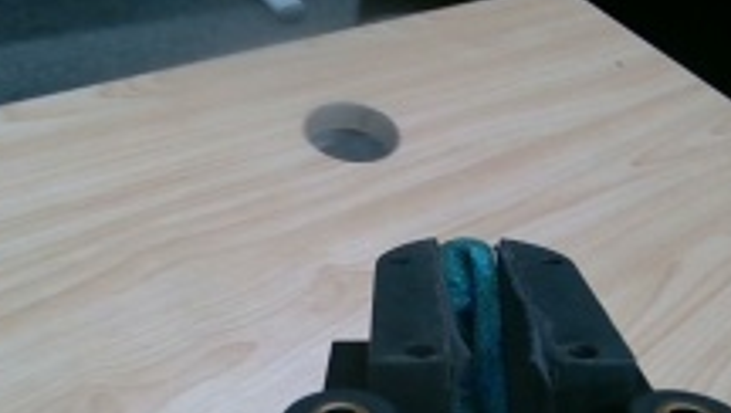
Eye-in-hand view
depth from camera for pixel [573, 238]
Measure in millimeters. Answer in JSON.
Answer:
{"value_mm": 353}
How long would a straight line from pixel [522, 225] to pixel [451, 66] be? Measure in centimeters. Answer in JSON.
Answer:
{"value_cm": 13.6}
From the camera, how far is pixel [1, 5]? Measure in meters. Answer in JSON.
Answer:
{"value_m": 1.547}
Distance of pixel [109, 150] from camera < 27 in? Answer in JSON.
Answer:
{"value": true}
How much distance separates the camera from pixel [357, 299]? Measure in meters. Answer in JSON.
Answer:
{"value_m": 0.305}
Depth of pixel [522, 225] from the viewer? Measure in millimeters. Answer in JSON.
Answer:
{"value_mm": 355}
